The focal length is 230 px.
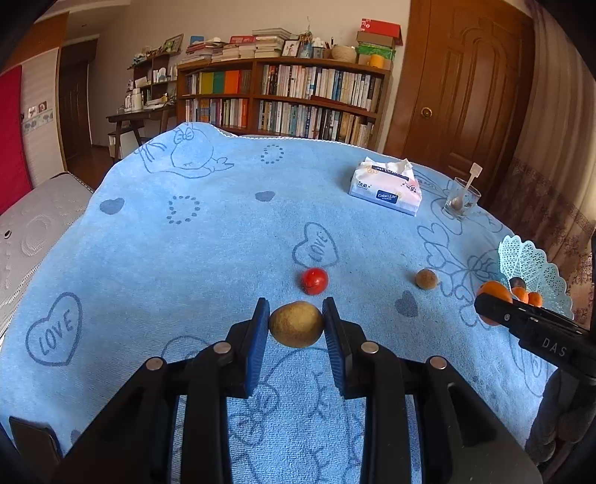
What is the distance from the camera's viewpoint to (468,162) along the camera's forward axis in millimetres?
1070

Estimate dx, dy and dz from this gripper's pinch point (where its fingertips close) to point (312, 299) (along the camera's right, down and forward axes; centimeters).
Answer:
(1.6, 1.8, 8.8)

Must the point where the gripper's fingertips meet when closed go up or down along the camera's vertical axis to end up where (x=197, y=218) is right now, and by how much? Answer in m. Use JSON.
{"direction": "up", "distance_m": 0.070}

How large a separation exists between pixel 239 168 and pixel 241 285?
27.6 cm

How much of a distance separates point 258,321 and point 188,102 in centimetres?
207.5

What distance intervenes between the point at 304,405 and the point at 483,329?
0.239 meters

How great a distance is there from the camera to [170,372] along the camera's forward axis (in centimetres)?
6.3

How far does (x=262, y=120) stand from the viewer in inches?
53.98

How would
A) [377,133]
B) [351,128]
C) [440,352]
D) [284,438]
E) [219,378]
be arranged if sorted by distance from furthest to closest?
[351,128] → [377,133] → [440,352] → [284,438] → [219,378]

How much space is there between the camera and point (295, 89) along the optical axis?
116.3 cm

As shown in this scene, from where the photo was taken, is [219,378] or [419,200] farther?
[419,200]

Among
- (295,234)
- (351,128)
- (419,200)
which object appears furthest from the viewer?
(351,128)

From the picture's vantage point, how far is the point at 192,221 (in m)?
0.273

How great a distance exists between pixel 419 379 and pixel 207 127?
1.713ft

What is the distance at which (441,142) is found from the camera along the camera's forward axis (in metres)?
1.098

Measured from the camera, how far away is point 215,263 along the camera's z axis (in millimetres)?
235

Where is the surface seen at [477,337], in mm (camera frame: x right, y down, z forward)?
(218, 110, 195)

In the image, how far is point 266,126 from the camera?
1384mm

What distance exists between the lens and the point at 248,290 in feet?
0.706

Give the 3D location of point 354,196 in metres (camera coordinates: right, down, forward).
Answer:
(0.102, -0.085, 0.385)

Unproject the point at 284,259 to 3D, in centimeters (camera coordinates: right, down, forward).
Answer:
(-1.3, 1.5, 25.4)

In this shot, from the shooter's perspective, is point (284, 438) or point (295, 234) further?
point (295, 234)

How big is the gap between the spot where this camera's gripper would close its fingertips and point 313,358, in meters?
0.073

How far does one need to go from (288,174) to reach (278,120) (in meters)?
1.144

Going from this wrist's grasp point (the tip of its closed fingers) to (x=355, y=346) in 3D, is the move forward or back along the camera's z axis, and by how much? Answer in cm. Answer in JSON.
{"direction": "back", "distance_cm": 5.1}

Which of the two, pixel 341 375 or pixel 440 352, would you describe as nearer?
pixel 341 375

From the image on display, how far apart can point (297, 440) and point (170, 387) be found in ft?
0.375
